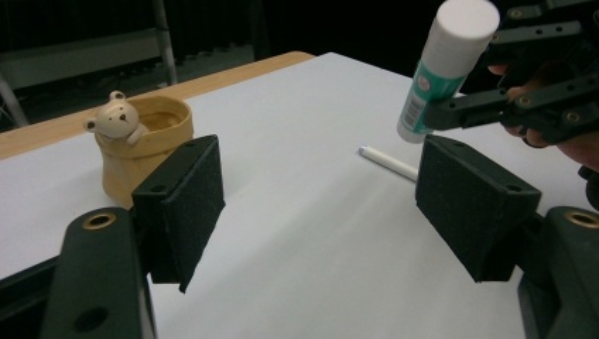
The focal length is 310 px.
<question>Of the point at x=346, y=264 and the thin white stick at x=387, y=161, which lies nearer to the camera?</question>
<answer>I'd say the point at x=346, y=264.</answer>
